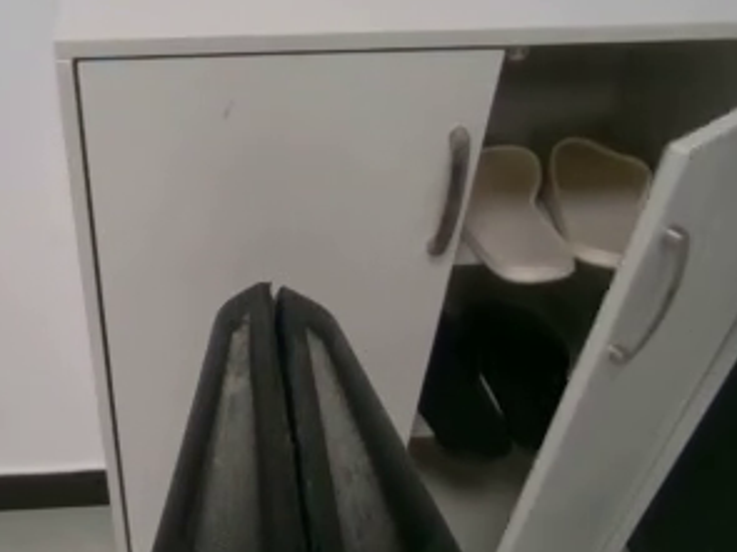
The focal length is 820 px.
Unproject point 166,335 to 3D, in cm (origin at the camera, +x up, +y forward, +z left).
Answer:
(-3.6, 48.8, 12.3)

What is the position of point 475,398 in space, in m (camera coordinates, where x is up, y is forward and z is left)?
(-0.107, 0.733, -0.088)

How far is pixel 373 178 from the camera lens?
1.517ft

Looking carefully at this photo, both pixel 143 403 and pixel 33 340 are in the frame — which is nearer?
pixel 143 403

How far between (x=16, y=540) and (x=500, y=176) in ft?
2.209

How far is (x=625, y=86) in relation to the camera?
0.754 metres

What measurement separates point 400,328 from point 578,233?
0.153 m

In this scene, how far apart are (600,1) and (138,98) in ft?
0.810

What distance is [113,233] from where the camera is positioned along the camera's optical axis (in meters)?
0.433

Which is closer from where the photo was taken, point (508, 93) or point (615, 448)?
point (615, 448)

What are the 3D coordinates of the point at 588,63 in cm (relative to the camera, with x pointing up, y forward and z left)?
(17.1, 74.0, -17.3)

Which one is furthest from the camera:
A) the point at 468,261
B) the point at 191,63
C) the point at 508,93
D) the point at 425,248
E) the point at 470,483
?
the point at 470,483

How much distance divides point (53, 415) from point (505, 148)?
0.545 m

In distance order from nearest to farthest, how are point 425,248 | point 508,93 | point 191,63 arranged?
point 191,63 < point 425,248 < point 508,93

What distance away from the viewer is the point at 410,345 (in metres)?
0.553

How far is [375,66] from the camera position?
1.385 ft

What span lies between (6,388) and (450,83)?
0.593m

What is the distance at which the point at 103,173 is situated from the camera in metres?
0.409

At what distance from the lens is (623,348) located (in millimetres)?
502

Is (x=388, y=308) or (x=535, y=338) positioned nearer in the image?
(x=388, y=308)

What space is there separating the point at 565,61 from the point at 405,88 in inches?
13.36

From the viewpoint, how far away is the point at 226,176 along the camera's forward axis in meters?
0.433

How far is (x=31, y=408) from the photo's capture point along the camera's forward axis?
32.73 inches
